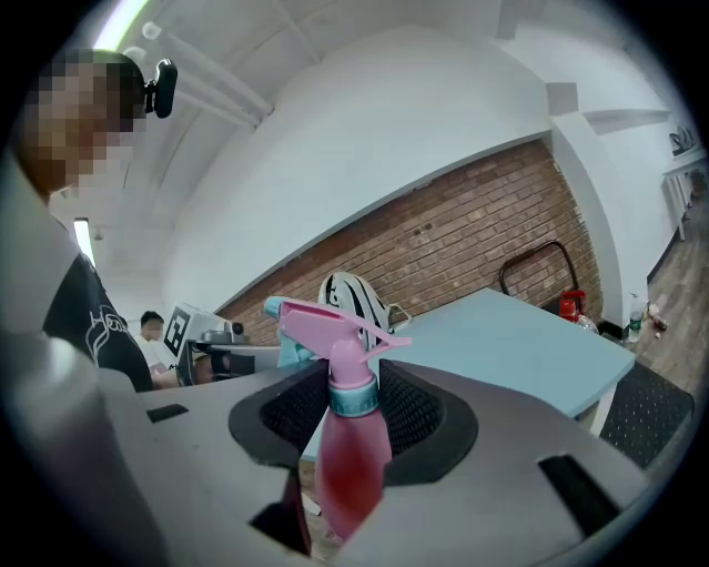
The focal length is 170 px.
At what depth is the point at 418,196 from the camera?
0.889m

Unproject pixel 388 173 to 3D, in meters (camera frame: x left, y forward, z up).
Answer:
(-0.186, 0.802, 0.596)

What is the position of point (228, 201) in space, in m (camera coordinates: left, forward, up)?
(1.188, 1.260, 0.766)

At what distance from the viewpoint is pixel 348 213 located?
35.42 inches

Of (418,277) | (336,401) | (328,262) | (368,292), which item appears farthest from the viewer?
(328,262)

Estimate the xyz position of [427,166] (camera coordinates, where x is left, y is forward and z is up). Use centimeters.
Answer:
(-38.4, 73.2, 61.1)

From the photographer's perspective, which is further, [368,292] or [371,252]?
[371,252]

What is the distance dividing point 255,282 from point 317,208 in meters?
0.817

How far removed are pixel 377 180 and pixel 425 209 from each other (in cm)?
32.1

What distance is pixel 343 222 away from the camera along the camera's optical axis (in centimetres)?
94.6

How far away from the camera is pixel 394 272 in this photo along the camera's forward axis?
98.5 centimetres

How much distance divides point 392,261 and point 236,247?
127.3cm

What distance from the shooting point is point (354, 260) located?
3.482 ft

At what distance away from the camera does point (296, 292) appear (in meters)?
1.241

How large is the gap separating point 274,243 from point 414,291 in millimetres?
981

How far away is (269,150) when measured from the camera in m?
1.054

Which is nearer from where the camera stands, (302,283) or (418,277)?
(418,277)

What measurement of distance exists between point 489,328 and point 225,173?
2299 mm

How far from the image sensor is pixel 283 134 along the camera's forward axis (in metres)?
0.998

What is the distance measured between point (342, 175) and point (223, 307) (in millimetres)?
1740

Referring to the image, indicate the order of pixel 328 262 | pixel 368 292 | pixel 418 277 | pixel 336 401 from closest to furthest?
pixel 336 401 < pixel 368 292 < pixel 418 277 < pixel 328 262

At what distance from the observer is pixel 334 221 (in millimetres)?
933

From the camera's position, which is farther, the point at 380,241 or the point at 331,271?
the point at 331,271
